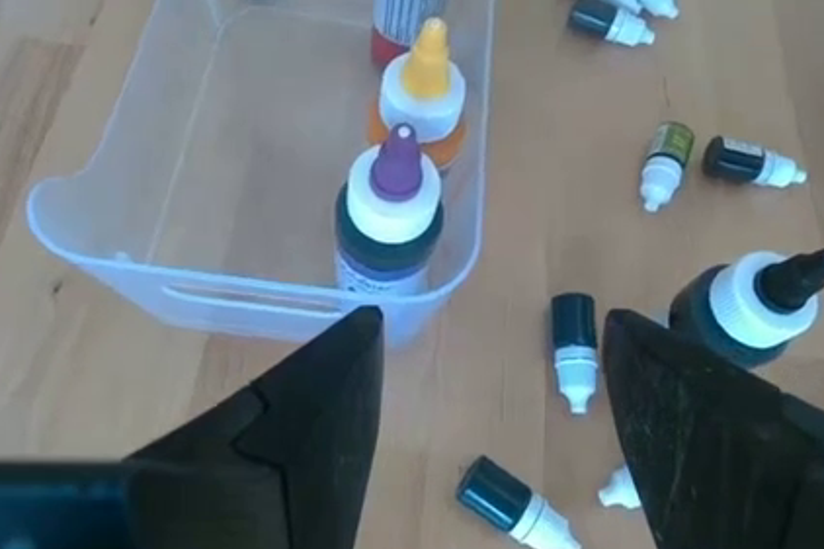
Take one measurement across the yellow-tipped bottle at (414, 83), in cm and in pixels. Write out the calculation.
Physical size ≈ 2.7 cm
Opposite edges: (386, 72), (464, 103)
Apparent size = sqrt((464 - 386)^2 + (103 - 72)^2) = 84 px
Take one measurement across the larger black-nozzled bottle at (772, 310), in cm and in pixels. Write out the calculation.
Physical size ≈ 2.8 cm
Opposite edges: (732, 264), (796, 337)
Apparent size = sqrt((796 - 732)^2 + (337 - 264)^2) = 97 px
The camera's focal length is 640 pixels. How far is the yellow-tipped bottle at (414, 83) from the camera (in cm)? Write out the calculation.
Distance from the camera = focal length * physical size / apparent size = 640 * 2.7 / 84 = 20.6 cm
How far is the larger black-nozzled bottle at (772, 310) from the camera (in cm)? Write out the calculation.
Distance from the camera = focal length * physical size / apparent size = 640 * 2.8 / 97 = 18.5 cm
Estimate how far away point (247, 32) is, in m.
0.33
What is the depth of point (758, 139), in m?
0.34
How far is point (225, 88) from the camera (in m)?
0.31
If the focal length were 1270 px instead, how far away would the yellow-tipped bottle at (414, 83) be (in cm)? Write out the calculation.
Distance from the camera = focal length * physical size / apparent size = 1270 * 2.7 / 84 = 40.8 cm
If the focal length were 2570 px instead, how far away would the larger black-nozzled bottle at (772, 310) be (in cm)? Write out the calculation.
Distance from the camera = focal length * physical size / apparent size = 2570 * 2.8 / 97 = 74.2 cm
